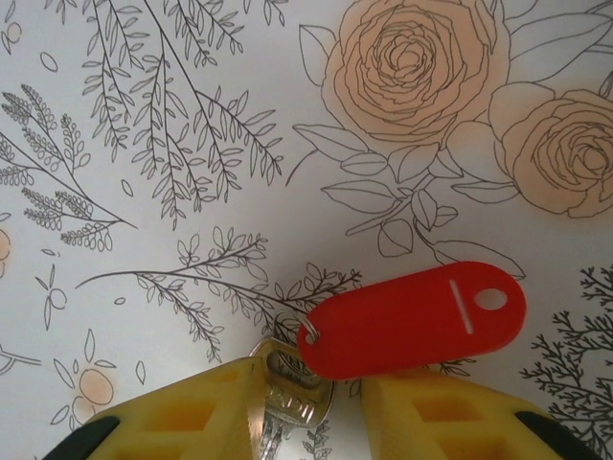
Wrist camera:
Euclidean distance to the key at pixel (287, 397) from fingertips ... 0.011m
